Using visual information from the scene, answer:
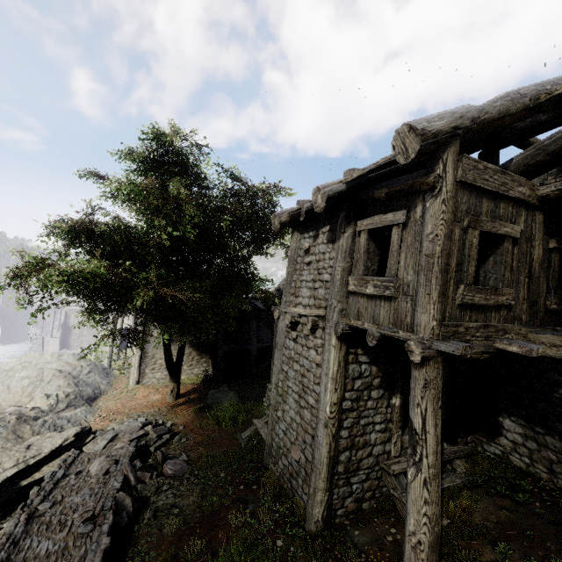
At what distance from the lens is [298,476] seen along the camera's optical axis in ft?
22.4

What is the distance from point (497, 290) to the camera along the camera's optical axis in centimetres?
483

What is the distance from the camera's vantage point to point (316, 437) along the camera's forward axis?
610cm

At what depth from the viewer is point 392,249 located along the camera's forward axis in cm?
515

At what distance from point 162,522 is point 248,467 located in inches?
101

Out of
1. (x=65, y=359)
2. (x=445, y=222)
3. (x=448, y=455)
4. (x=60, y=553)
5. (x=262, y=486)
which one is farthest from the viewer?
(x=65, y=359)

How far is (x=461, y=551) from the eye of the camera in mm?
4973

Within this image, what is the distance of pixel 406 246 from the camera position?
4.89m

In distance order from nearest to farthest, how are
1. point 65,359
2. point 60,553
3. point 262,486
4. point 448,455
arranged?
point 60,553, point 448,455, point 262,486, point 65,359

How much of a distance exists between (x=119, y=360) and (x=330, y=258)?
27.1m

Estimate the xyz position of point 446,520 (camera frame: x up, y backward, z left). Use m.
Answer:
(-4.91, -5.77, -3.40)

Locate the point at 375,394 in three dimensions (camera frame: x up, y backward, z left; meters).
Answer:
(-2.67, -6.59, -2.21)

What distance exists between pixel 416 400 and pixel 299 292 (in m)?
4.36

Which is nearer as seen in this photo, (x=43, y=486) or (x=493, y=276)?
(x=493, y=276)

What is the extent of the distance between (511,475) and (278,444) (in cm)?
571

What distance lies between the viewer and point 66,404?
14.0 metres

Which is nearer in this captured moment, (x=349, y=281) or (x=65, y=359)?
(x=349, y=281)

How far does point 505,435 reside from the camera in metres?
7.23

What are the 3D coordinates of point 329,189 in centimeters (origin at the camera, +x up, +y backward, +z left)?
(183, -559, -97)

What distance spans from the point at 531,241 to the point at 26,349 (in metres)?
57.6

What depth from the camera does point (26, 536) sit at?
5809 millimetres

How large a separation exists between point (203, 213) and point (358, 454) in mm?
8835

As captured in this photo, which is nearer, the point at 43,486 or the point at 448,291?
the point at 448,291
